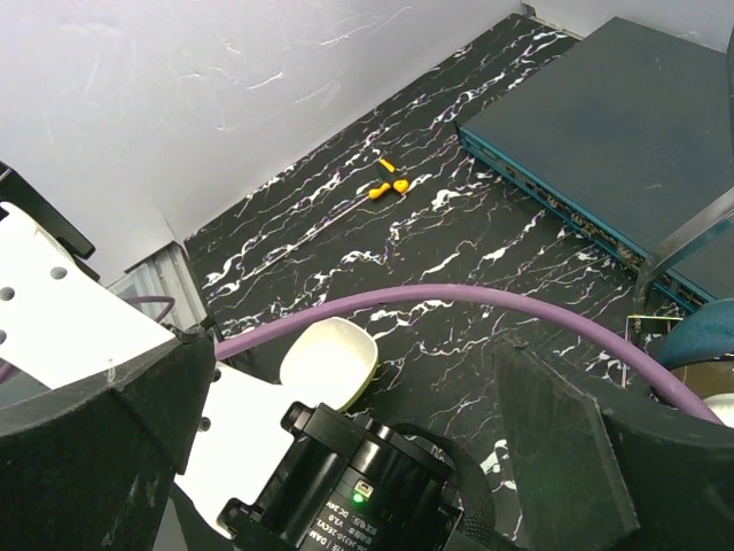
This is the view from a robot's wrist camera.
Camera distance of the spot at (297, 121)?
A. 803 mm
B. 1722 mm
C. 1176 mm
A
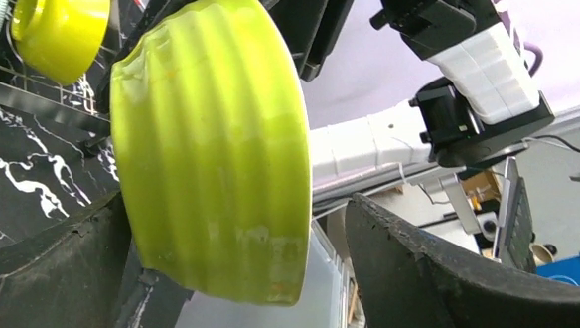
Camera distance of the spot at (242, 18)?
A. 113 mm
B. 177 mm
A
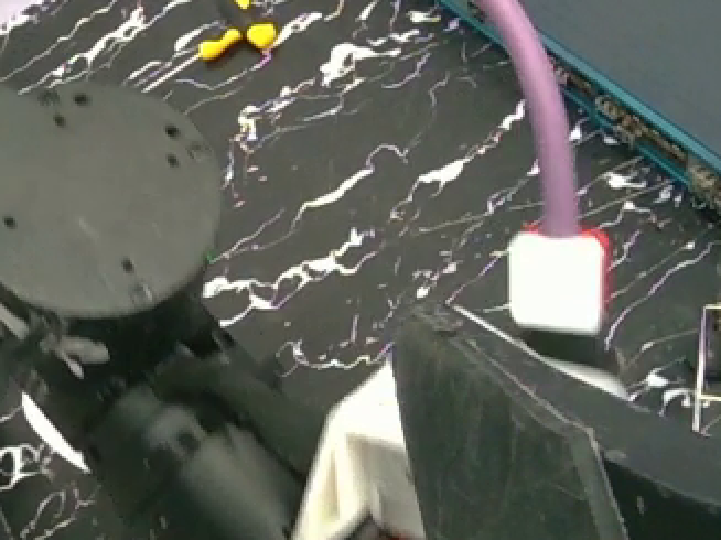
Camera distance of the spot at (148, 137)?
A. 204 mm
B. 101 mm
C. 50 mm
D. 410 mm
A
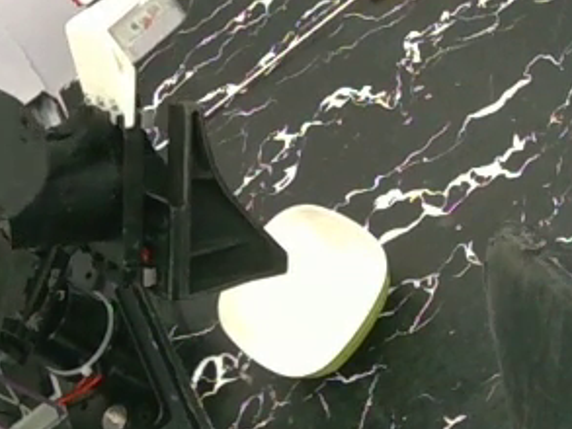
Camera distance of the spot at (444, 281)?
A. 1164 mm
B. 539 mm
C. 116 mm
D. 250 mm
B
